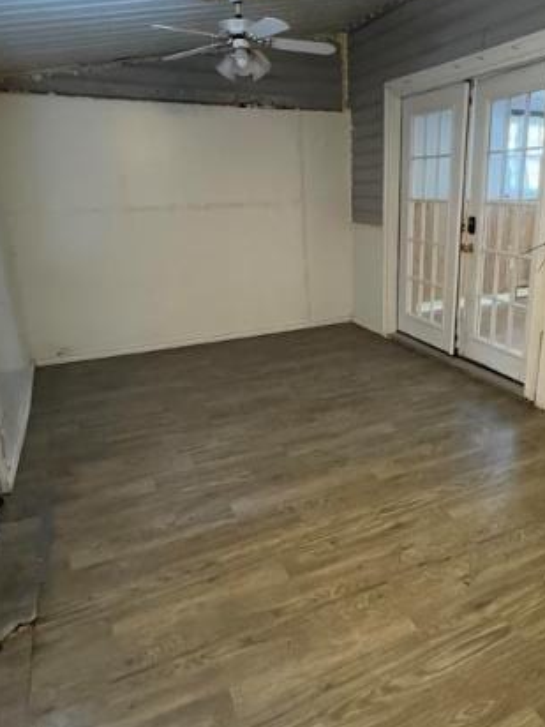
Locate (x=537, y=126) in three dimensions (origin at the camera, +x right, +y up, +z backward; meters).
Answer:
(1.65, 1.46, -3.16)

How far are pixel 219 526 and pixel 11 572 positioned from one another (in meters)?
0.82

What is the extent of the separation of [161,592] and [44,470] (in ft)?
4.32

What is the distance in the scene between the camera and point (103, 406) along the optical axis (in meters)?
3.98

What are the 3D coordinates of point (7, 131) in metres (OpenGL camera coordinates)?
(-1.95, 1.75, -4.53)

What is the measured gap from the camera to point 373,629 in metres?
1.84

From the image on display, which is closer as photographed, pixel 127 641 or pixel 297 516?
pixel 127 641

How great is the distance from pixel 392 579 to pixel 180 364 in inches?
122

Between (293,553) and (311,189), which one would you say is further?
(311,189)

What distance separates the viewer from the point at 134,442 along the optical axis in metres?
3.40

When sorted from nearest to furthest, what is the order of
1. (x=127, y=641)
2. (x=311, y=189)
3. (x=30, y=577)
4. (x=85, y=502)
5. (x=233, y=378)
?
(x=127, y=641) < (x=30, y=577) < (x=85, y=502) < (x=233, y=378) < (x=311, y=189)

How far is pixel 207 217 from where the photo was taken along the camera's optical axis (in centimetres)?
510

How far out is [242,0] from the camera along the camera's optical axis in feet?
10.5

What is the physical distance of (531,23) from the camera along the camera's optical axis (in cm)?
298

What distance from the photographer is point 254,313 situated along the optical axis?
5.46 meters

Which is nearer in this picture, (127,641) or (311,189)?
(127,641)

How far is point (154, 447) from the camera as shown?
3.32m

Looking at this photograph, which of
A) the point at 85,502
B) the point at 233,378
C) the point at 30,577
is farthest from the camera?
the point at 233,378

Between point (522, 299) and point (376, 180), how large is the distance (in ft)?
6.78

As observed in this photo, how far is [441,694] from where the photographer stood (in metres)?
1.57

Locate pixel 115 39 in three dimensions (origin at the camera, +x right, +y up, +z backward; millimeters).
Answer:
(-1006, 2166, -3895)

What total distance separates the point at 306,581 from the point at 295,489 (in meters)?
0.66

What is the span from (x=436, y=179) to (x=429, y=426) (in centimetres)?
213
